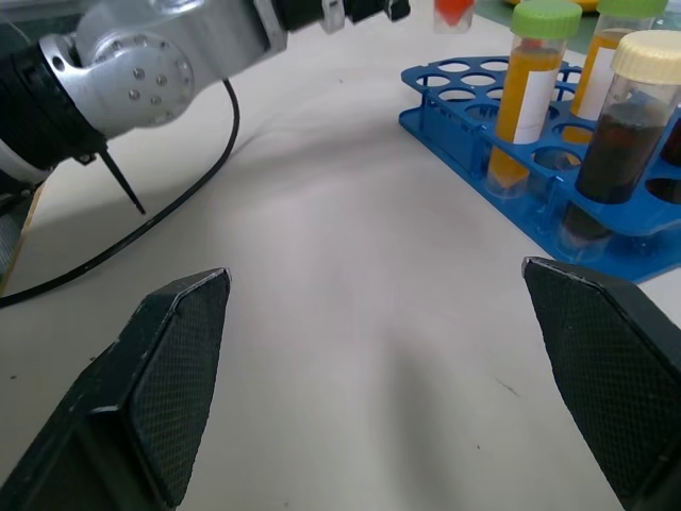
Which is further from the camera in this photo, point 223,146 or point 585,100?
point 223,146

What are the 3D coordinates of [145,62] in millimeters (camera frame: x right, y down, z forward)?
(-93, -95, 205)

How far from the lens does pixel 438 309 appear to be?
0.705ft

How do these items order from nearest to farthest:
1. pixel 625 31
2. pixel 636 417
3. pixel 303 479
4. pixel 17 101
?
pixel 636 417 < pixel 303 479 < pixel 17 101 < pixel 625 31

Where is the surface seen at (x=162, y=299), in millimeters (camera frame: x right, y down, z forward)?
(-30, 8, 74)

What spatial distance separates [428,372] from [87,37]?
227mm

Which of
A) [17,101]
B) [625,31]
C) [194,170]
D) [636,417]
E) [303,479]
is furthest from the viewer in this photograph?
[194,170]

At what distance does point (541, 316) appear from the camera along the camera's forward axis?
9.4 centimetres

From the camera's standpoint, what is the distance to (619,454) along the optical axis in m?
0.067

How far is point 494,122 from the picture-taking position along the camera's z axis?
0.930ft

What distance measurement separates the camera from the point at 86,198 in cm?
31.5

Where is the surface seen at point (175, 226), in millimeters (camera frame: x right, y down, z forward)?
(-106, -19, 279)

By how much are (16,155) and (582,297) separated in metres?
0.256

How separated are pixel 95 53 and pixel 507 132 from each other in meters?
0.232

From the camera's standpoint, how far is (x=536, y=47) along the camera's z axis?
0.766 feet

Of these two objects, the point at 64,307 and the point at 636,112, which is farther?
the point at 64,307

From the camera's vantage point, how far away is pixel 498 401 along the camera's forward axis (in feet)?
0.571

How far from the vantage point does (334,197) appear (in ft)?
0.975

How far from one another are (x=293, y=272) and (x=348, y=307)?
4.2cm

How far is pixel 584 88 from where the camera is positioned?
0.898 ft

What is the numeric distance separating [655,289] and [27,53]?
334mm

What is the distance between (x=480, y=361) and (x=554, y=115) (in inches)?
7.82

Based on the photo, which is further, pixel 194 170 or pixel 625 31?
pixel 194 170
